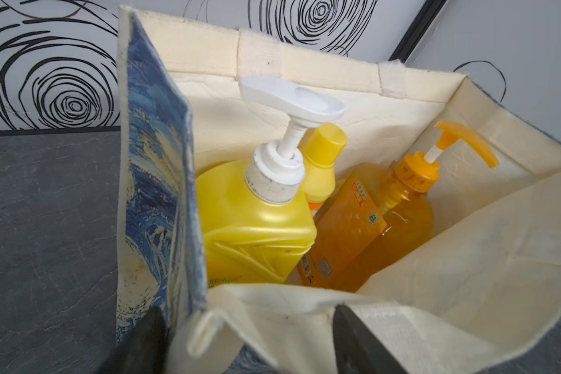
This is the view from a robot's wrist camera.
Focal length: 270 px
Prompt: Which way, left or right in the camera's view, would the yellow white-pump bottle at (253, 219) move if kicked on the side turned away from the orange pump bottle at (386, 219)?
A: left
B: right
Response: B

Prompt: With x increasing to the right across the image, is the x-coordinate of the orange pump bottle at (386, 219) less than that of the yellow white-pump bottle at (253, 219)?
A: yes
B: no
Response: B

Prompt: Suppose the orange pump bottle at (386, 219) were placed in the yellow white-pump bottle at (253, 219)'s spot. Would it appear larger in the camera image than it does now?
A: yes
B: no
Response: A

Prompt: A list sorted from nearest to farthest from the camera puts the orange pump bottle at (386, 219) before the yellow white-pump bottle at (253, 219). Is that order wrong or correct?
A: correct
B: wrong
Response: B

